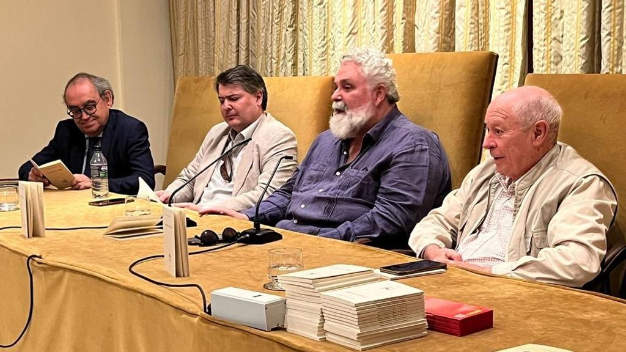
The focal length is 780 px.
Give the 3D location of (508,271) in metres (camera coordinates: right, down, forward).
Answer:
(0.53, 0.26, 2.10)

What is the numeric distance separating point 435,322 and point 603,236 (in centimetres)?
87

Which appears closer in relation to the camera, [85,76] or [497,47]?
[497,47]

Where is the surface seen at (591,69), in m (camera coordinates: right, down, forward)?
(1.03, -0.39, 2.90)

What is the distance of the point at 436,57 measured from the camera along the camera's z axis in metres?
2.99

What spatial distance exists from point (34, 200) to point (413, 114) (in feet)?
4.67

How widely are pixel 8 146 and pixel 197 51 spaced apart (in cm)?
132

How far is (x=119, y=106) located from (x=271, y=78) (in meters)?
1.86

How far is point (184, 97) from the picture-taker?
4250 millimetres

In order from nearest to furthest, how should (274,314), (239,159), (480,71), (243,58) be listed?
(274,314), (480,71), (239,159), (243,58)

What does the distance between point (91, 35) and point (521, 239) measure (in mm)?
3728

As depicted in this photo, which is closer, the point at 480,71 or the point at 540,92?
the point at 540,92

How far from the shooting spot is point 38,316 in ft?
6.79

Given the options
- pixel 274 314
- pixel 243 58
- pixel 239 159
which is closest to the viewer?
pixel 274 314

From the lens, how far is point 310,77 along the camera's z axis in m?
3.58

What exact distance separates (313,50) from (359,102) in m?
1.28

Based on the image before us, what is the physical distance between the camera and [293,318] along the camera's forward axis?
1.41 m

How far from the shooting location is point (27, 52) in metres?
4.91

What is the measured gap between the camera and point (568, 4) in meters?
2.92

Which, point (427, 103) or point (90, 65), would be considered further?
point (90, 65)

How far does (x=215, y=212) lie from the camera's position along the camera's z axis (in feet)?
8.91

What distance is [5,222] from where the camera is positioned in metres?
2.59

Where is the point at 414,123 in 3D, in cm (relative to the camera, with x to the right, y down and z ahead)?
(39, -20, 299)
